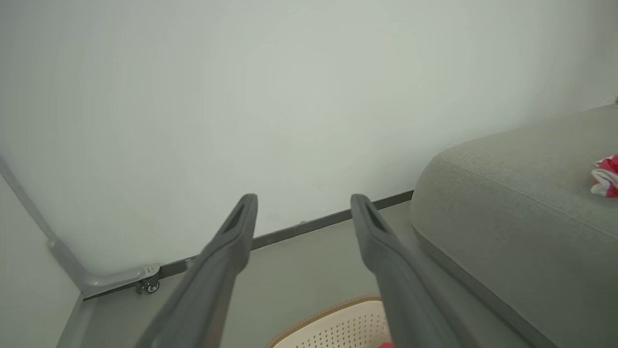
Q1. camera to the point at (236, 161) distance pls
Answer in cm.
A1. 71.4 cm

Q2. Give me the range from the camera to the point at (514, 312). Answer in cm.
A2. 48.2 cm

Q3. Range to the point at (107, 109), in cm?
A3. 55.4 cm

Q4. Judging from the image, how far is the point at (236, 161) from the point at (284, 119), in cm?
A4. 19.3 cm

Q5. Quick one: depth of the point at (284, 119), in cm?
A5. 70.9 cm

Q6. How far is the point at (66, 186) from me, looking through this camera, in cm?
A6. 58.5 cm

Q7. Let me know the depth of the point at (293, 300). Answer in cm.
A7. 68.0 cm

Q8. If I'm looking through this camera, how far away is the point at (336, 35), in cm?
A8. 65.2 cm

